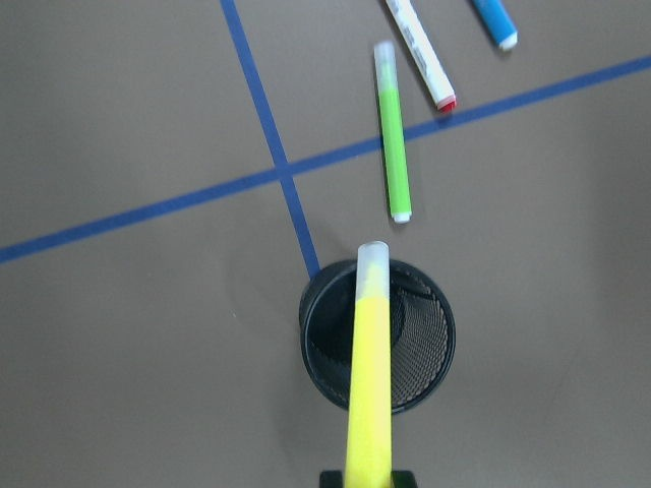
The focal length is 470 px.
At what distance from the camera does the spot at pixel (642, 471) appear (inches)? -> 15.3 in
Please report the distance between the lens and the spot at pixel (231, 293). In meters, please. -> 0.353 m
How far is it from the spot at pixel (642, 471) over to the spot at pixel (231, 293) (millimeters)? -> 370 mm
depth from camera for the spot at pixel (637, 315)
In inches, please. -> 15.3 in
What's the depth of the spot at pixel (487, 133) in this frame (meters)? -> 0.374 m
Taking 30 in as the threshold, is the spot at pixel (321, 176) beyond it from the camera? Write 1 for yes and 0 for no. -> 0
